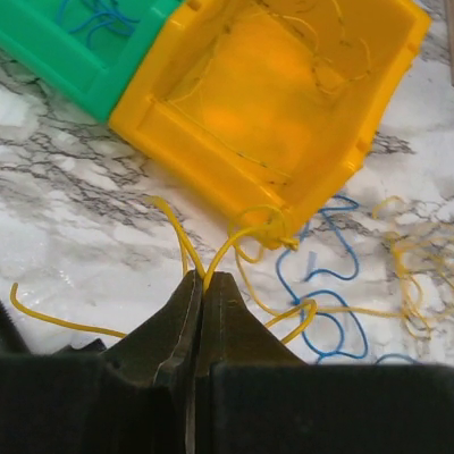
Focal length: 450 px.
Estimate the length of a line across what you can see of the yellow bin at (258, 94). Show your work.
True span ~ 12.1 cm
Edges: (184, 2), (370, 144)
Apparent span = sqrt((370 - 184)**2 + (144 - 2)**2) = 234 px
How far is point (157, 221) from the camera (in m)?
0.267
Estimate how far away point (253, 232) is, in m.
0.258
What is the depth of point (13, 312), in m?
0.226
